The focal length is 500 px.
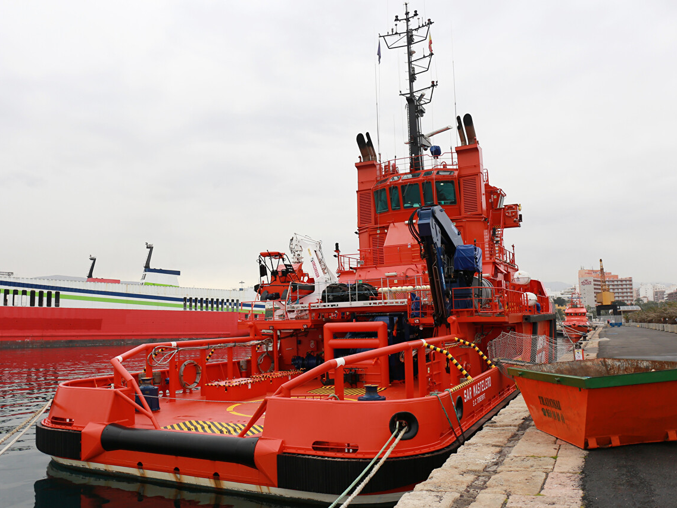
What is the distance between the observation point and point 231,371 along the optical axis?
1108cm

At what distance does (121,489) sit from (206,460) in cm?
170

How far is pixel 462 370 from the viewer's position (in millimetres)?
7472

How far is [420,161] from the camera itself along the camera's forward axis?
718 inches

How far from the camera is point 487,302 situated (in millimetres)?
10623

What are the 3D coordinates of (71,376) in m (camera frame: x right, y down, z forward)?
(-10.76, 4.94, 20.15)

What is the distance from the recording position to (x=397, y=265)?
42.3 ft

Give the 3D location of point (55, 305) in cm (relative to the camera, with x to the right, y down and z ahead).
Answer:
(-2409, 437, 4269)

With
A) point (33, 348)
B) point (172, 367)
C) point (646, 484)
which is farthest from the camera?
point (33, 348)

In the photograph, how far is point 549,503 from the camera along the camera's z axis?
162 inches

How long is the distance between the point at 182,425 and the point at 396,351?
3.60 metres

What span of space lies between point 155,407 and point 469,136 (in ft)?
36.4

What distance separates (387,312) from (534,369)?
3.42 m

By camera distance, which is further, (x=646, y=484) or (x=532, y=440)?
(x=532, y=440)

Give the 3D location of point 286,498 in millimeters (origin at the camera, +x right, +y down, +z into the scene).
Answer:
(-627, 2977, 6045)

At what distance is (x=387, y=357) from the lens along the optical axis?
8.36 metres

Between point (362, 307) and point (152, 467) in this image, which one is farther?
point (362, 307)

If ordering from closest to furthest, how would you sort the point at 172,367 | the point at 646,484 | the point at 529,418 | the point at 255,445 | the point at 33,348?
the point at 646,484, the point at 255,445, the point at 529,418, the point at 172,367, the point at 33,348

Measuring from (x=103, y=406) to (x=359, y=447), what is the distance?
12.6 ft

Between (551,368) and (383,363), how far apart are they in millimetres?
2560

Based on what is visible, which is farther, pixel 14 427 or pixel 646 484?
pixel 14 427

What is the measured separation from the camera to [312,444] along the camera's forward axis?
5.86 meters

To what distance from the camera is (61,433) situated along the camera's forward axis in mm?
7349
